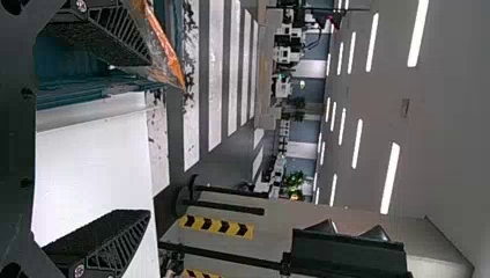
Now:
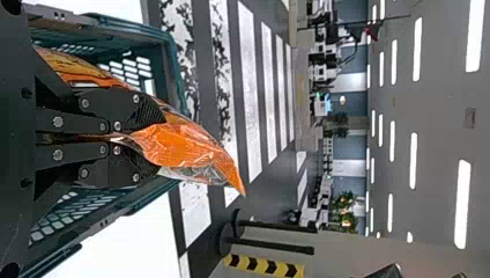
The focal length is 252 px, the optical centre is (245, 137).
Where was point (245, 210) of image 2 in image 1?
[202, 178]
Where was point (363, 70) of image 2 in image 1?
[324, 57]
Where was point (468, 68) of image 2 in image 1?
[409, 64]
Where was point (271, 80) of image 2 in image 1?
[236, 54]
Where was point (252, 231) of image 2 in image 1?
[208, 195]
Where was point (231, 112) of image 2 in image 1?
[195, 79]
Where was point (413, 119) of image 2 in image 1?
[360, 107]
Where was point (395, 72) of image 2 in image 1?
[351, 62]
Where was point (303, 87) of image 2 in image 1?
[266, 66]
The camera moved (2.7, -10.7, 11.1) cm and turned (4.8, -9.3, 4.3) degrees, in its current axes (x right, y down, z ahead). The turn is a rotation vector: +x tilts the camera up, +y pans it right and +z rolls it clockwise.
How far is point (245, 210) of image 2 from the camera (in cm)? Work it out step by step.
Match in image 1: (202, 178)
Lens distortion: small
Without the rotation = (202, 178) rotated by (-4.8, 9.3, -4.3) degrees = (247, 201)
Parallax in y = 201 - 210 = -9 px, too small to triangulate
Depth ≈ 314.1 cm
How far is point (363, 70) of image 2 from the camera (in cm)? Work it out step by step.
Match in image 1: (324, 57)
Lens distortion: small
Without the rotation = (324, 57) rotated by (-4.8, 9.3, -4.3) degrees = (363, 68)
Parallax in y = 68 - 70 = -2 px, too small to triangulate
Depth ≈ 1361.7 cm
